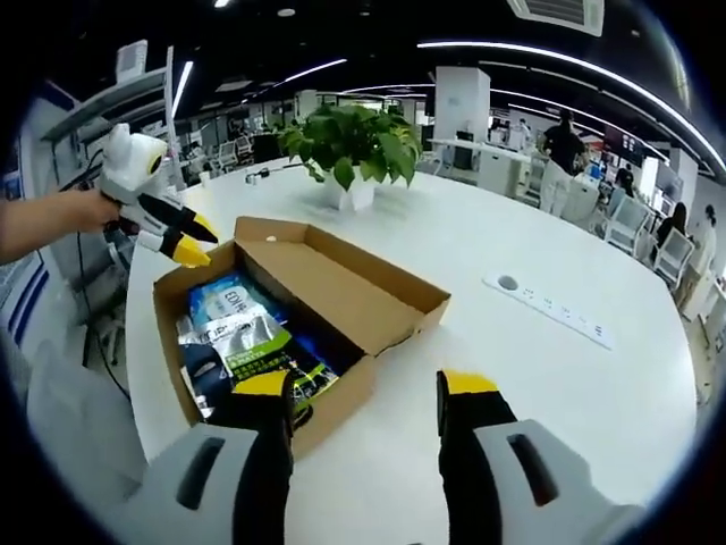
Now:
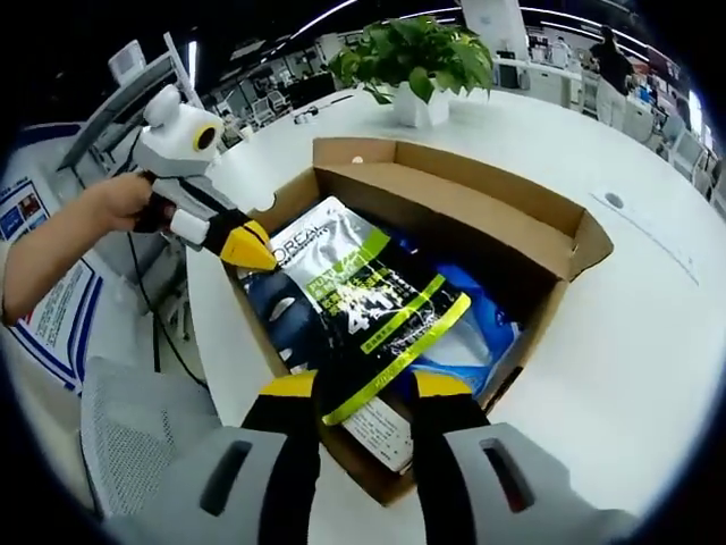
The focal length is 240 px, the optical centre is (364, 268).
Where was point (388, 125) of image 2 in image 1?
[316, 204]
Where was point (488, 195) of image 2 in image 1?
[368, 281]
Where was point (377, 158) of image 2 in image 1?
[288, 238]
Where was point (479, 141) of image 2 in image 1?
[388, 228]
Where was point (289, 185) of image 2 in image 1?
[213, 252]
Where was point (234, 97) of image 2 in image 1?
[207, 130]
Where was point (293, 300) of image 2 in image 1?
moved
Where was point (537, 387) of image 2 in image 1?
[375, 438]
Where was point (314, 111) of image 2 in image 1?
[265, 173]
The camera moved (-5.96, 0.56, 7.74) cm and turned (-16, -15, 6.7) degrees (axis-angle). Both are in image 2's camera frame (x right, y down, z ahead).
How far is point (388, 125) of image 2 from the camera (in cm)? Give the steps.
In image 1: (316, 204)
Lens distortion: too large to triangulate
Depth ≈ 55.8 cm
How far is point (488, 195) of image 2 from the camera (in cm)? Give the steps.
In image 1: (368, 281)
Lens distortion: too large to triangulate
Depth ≈ 26.3 cm
